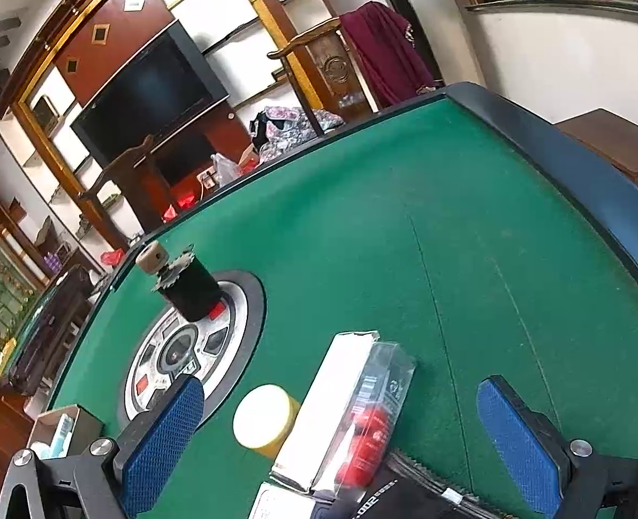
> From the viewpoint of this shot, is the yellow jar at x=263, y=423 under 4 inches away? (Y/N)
N.
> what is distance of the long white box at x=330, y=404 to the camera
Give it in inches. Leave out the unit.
6.3
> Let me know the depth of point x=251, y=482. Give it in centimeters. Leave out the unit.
17.4
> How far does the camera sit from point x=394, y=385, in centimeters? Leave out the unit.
16.2
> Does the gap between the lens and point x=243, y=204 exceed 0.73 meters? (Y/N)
N.
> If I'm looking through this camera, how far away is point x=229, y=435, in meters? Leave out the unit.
0.211
